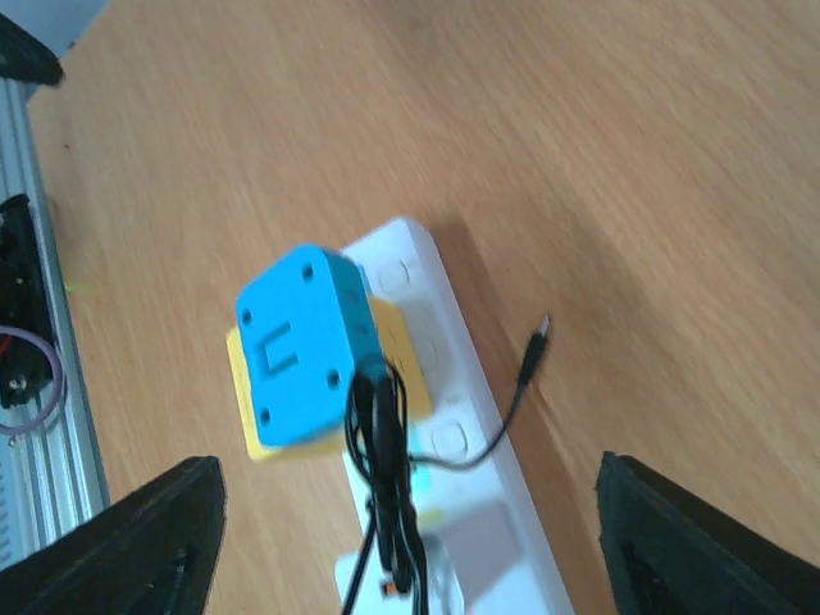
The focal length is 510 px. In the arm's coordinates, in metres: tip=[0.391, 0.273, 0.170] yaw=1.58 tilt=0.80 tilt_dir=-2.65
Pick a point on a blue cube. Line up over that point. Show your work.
Blue cube: at (301, 352)
Where the gripper would land: (556, 448)
Error right in the image ~ -0.064 m
Error up in the image ~ 0.035 m
Image right, in the arm's axes = (cos(yaw), sin(yaw)) = (cos(1.58), sin(1.58)) = (-0.009, 1.000)
Image up, in the arm's axes = (-sin(yaw), cos(yaw)) = (-1.000, -0.009)
Move = error right * image right + error up * image up = -0.064 * (-0.009, 1.000) + 0.035 * (-1.000, -0.009) = (-0.034, -0.064) m
Goal = tip + move = (0.391, 0.273) + (-0.034, -0.064) = (0.357, 0.209) m
Length of the move = sqrt((-0.034)**2 + (-0.064)**2) = 0.072 m
Already lined up (within 0.02 m)? 0.072 >= 0.02, so no
